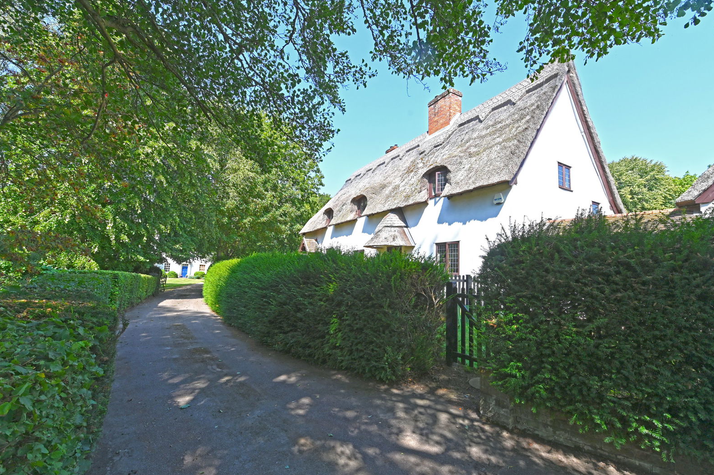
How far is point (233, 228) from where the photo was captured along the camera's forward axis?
2383 centimetres

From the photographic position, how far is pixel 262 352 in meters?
7.55

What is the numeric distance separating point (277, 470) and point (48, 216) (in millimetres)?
13715

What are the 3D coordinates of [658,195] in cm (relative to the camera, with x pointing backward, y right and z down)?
(-3384, 3092, -433)

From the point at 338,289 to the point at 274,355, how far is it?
2.58m

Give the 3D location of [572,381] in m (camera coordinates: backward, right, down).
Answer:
(-3.48, 2.28, 1.52)

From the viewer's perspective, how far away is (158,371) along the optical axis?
602cm

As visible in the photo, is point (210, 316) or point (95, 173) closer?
point (95, 173)

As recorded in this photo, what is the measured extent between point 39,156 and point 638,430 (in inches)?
362

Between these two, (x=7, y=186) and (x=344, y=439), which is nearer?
(x=344, y=439)

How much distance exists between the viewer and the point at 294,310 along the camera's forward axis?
6956 millimetres

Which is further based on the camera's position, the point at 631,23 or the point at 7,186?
the point at 7,186

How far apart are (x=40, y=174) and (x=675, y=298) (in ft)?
27.9

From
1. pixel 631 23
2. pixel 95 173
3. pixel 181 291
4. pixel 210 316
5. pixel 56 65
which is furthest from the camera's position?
pixel 181 291

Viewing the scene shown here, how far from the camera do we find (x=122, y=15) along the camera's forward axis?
519cm

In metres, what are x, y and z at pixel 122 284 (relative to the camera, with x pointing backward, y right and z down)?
(-11.50, -8.21, 1.64)

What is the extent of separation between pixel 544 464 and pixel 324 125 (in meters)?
6.56

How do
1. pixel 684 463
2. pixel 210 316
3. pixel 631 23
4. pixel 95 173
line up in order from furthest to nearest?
pixel 210 316 → pixel 95 173 → pixel 631 23 → pixel 684 463

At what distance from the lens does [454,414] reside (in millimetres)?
4459

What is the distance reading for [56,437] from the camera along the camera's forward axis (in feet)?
5.36

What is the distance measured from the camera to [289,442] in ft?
12.1

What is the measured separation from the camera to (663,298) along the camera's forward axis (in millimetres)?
3108

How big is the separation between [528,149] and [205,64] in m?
12.6
